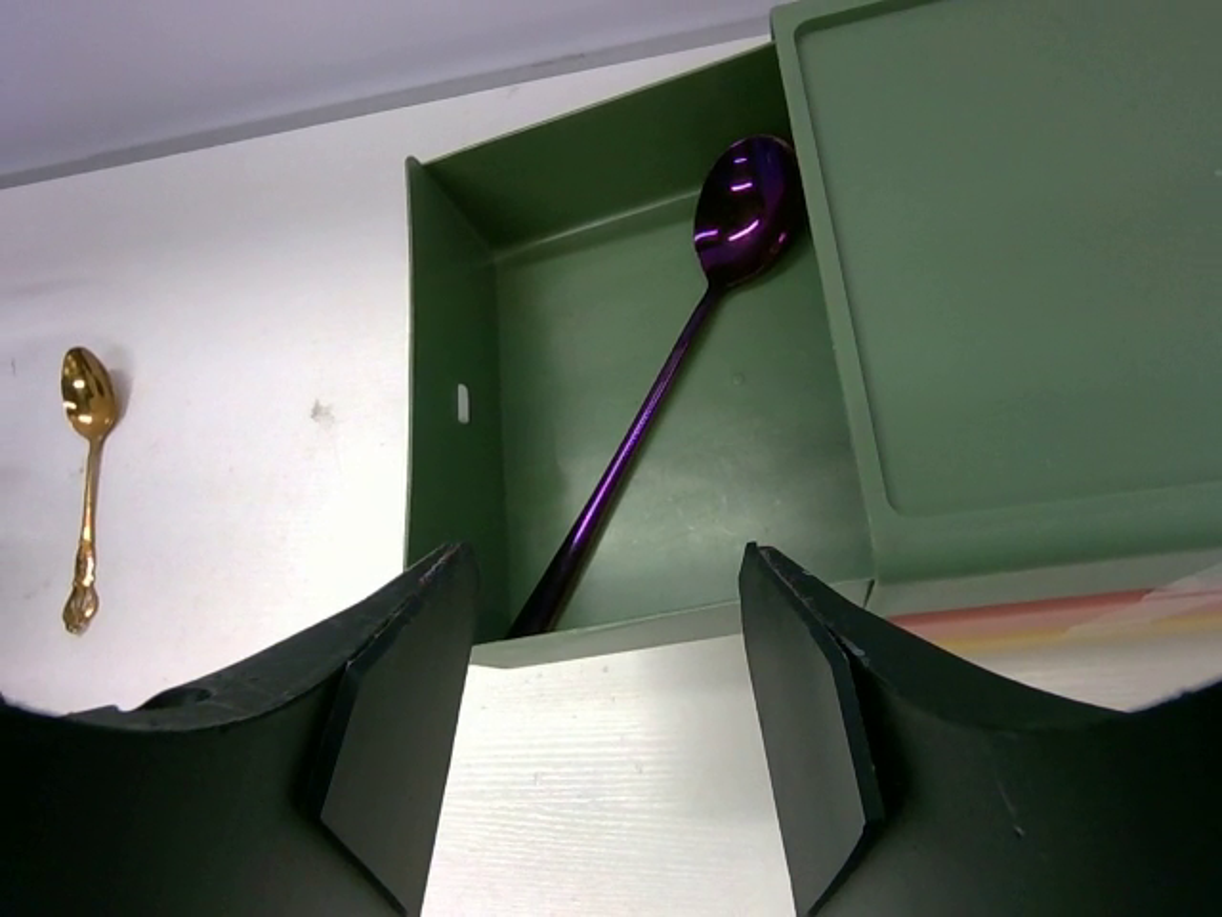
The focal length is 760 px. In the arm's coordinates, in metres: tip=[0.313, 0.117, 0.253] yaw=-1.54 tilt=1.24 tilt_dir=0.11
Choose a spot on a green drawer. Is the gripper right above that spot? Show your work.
Green drawer: pixel (443, 383)
Spot straight below the gripper: (673, 624)
Offset right in the picture ≈ -0.075 m
Offset up in the picture ≈ 0.084 m
Picture right, in the arm's axes = (cos(yaw), sin(yaw)) = (cos(-1.54), sin(-1.54)) = (0.031, -1.000)
Picture up, in the arm's axes = (-sin(yaw), cos(yaw)) = (1.000, 0.031)
Move = offset right × picture right + offset up × picture up = -0.075 × (0.031, -1.000) + 0.084 × (1.000, 0.031) = (0.082, 0.078) m
Goal = tip + move = (0.313, 0.117) + (0.082, 0.078) = (0.395, 0.195) m
Distance to move = √(0.082² + 0.078²) = 0.113 m
Lined up (within 0.02 m)? 0.113 ≥ 0.02, so no
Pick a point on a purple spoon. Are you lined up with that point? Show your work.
Purple spoon: pixel (743, 211)
Spot straight below the gripper: (673, 624)
Offset right in the picture ≈ 0.030 m
Offset up in the picture ≈ 0.145 m
Picture right, in the arm's axes = (cos(yaw), sin(yaw)) = (cos(-1.54), sin(-1.54)) = (0.031, -1.000)
Picture up, in the arm's axes = (-sin(yaw), cos(yaw)) = (1.000, 0.031)
Move = offset right × picture right + offset up × picture up = 0.030 × (0.031, -1.000) + 0.145 × (1.000, 0.031) = (0.146, -0.026) m
Goal = tip + move = (0.313, 0.117) + (0.146, -0.026) = (0.459, 0.091) m
Distance to move = √(0.146² + (-0.026)²) = 0.148 m
Lined up (within 0.02 m)? 0.148 ≥ 0.02, so no
